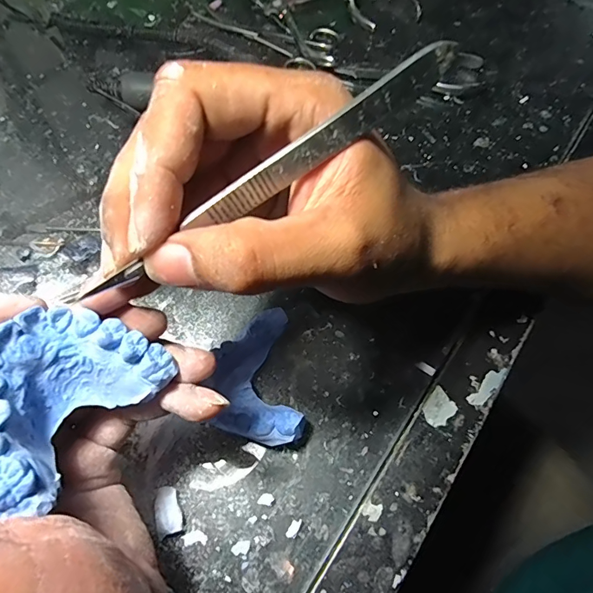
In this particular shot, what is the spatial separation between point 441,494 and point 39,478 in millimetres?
181

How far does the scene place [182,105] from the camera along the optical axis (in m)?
0.114

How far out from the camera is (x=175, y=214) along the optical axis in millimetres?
123

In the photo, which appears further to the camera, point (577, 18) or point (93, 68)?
point (577, 18)

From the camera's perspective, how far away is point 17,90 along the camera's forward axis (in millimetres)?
352

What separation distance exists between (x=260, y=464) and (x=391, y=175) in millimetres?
157

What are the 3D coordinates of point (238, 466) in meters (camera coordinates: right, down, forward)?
(-0.030, 0.088, 0.216)

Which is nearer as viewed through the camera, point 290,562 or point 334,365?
point 290,562

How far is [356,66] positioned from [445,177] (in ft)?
0.438

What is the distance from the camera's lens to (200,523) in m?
0.203

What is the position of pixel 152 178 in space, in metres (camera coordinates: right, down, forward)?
(-0.040, -0.033, 0.116)

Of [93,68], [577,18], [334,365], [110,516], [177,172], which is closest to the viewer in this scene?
[177,172]

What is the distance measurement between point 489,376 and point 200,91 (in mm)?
214

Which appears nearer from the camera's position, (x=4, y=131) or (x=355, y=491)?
(x=355, y=491)

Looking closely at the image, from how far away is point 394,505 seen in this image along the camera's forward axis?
211 mm

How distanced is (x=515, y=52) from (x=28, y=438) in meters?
0.464

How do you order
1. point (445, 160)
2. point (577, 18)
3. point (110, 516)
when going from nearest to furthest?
point (110, 516), point (445, 160), point (577, 18)

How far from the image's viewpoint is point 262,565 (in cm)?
19.6

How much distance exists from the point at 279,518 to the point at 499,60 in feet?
1.345

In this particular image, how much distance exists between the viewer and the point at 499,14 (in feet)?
1.354

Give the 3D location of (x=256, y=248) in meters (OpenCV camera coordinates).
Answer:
(-0.011, -0.013, 0.114)

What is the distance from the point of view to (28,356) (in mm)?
128

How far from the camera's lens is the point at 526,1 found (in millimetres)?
424
